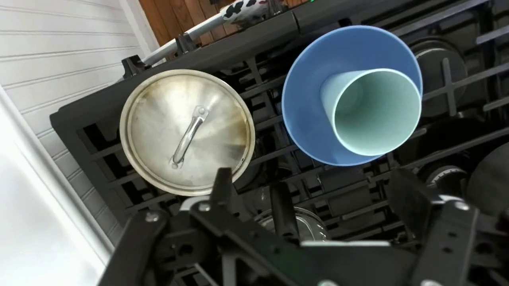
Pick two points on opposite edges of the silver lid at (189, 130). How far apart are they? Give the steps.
True size ≈ 19.3 cm
Endpoints: (128, 160), (245, 104)
Size in the image = √((245 - 128)² + (160 - 104)²) = 130 px
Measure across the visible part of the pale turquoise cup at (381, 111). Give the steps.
True size ≈ 9.3 cm
Endpoints: (328, 117), (420, 107)
Size in the image = √((420 - 328)² + (117 - 107)²) = 93 px
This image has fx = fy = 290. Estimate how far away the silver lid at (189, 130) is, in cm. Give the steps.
Depth = focal length × true size / size in the image = 290 × 19.3 / 130 = 43.1 cm
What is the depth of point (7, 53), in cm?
50.4
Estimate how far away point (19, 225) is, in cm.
43.3
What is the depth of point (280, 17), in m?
0.39
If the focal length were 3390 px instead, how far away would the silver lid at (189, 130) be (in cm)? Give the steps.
Depth = focal length × true size / size in the image = 3390 × 19.3 / 130 = 503.3 cm
